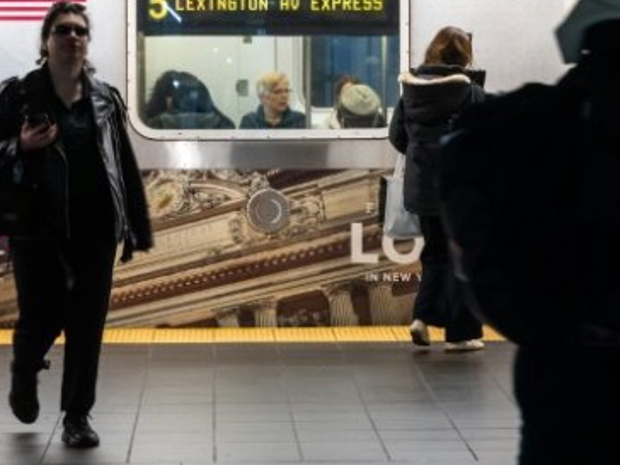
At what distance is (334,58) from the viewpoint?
36.4 ft

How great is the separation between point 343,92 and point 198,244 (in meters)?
1.10

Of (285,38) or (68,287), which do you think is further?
(285,38)

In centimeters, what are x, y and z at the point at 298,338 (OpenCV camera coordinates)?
(-6, 54, 1074)

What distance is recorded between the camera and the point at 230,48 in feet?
36.2

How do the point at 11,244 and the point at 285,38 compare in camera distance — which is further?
the point at 285,38

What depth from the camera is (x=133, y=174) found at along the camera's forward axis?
778 centimetres

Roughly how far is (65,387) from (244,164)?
326cm

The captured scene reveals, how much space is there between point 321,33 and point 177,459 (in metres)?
3.95

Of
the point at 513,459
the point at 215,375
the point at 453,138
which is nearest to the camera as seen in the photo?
the point at 453,138

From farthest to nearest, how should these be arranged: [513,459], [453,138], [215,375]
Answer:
[215,375], [513,459], [453,138]

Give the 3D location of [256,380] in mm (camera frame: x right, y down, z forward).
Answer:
(-239, 662, 9428)

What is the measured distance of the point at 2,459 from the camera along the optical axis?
759cm

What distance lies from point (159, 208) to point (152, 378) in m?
1.62

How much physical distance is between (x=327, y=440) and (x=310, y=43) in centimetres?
356

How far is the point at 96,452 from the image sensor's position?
7745mm

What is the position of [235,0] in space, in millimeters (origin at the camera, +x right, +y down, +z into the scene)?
(-385, -1204, 10979)

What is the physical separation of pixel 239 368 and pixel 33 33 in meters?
2.28

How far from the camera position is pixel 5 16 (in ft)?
35.7

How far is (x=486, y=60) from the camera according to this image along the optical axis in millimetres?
11043

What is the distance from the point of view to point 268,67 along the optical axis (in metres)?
11.1

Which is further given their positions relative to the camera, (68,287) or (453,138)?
(68,287)

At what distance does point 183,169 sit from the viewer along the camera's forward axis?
1094 cm
